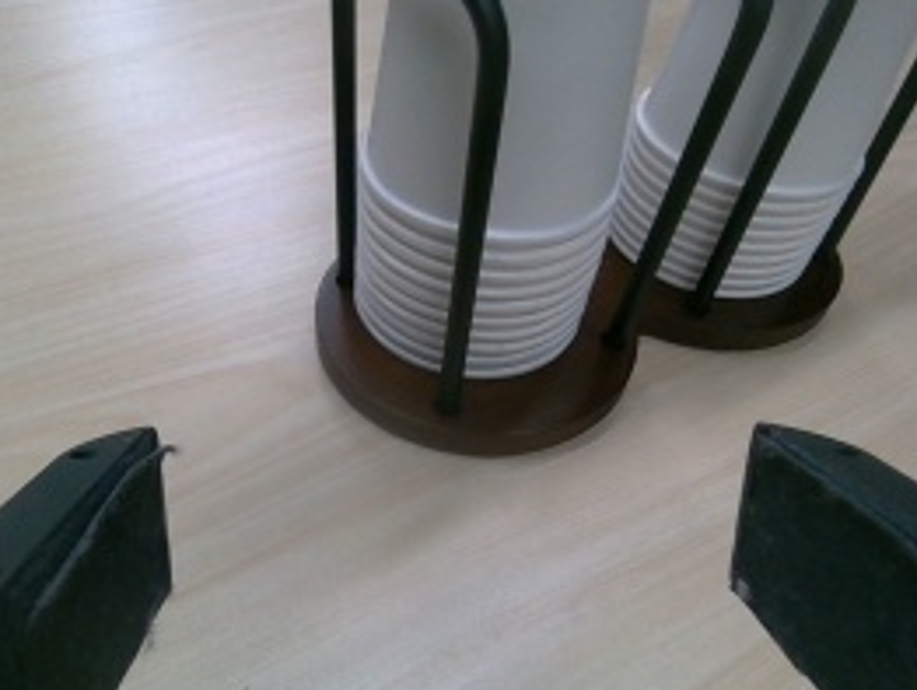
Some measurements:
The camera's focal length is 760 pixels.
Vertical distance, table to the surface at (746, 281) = 2.1 centimeters
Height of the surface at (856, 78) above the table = 8.7 centimeters
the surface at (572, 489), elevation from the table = 0.0 centimeters
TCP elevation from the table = 8.9 centimeters
